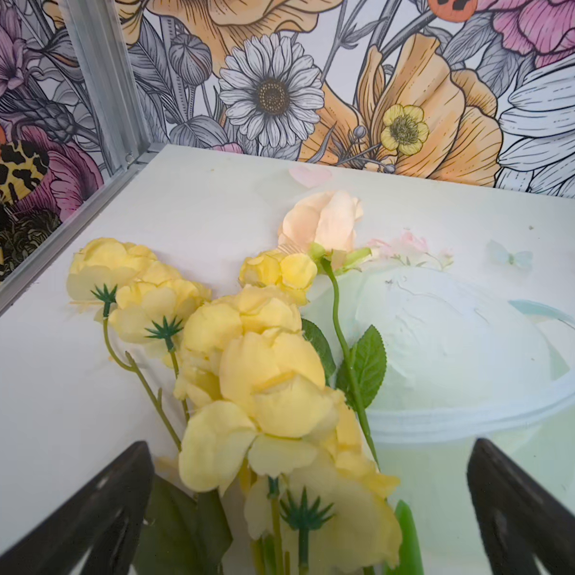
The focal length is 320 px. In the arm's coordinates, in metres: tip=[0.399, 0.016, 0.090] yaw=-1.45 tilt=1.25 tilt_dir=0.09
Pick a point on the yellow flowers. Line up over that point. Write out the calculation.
Yellow flowers: at (262, 378)
Spot straight below the gripper: (309, 486)
Gap right in the image: about -0.018 m
Gap up in the image: about 0.021 m
Image right, in the arm's axes = (cos(yaw), sin(yaw)) = (cos(-1.45), sin(-1.45)) = (0.121, -0.993)
Image up, in the arm's axes = (-sin(yaw), cos(yaw)) = (0.993, 0.121)
Move = gap right * image right + gap up * image up = -0.018 * (0.121, -0.993) + 0.021 * (0.993, 0.121) = (0.019, 0.020) m
New position = tip + move = (0.399, 0.016) + (0.019, 0.020) = (0.418, 0.036) m
Distance to move = sqrt(0.019^2 + 0.020^2) = 0.028 m
Lined up before moving (within 0.02 m)? 0.028 >= 0.02, so no
